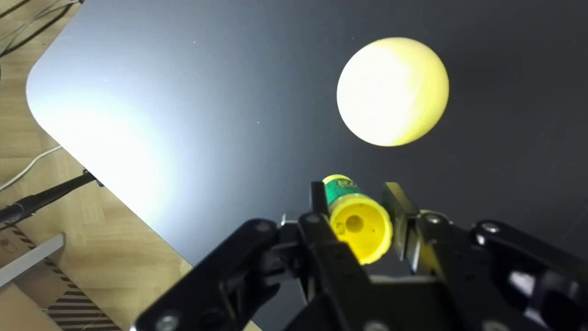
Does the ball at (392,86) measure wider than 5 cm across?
yes
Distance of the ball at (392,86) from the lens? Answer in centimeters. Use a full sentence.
From the viewpoint of this photo, the ball at (392,86) is 21.4 cm away.
